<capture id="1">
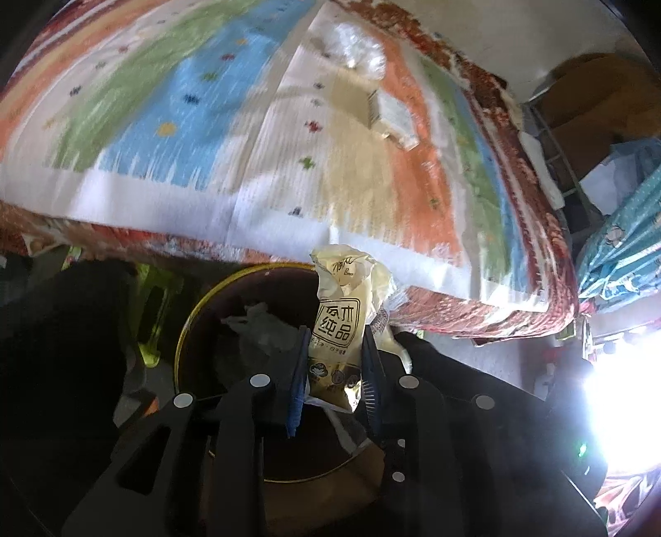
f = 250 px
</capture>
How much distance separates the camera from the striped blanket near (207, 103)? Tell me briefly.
20.2 cm from the camera.
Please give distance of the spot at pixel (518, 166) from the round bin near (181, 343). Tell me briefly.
Roughly 106.3 cm in a straight line.
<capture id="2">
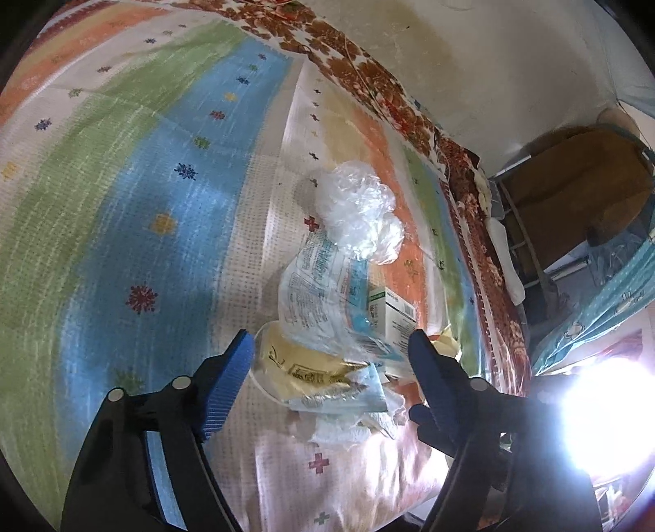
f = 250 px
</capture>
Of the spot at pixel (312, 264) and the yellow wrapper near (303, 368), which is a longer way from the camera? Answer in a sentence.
My answer is the spot at pixel (312, 264).
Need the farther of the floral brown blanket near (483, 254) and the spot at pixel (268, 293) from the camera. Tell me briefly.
the floral brown blanket near (483, 254)
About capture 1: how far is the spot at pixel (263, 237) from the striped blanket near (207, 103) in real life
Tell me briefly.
Roughly 16.7 cm.
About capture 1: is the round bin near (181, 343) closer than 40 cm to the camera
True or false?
True
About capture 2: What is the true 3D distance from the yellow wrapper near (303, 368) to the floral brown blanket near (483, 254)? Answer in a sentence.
My estimate is 92.2 cm.
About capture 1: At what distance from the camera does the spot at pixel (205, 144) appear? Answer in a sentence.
Its depth is about 19.0 cm.
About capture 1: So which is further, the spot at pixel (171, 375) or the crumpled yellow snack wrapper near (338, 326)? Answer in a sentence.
It's the spot at pixel (171, 375).
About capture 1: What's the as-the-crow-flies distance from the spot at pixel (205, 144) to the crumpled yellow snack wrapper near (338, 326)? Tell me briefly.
About 20.3 cm apart.
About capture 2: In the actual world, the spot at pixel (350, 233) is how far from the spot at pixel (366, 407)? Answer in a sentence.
My estimate is 16.1 cm.
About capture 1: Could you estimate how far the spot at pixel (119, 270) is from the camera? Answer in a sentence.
It's roughly 34.0 cm from the lens.
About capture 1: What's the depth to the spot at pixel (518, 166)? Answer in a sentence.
Its depth is about 69.4 cm.
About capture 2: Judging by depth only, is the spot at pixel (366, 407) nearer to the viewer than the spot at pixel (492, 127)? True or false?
True
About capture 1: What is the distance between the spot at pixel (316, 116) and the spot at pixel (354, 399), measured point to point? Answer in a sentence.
They're about 29.0 cm apart.
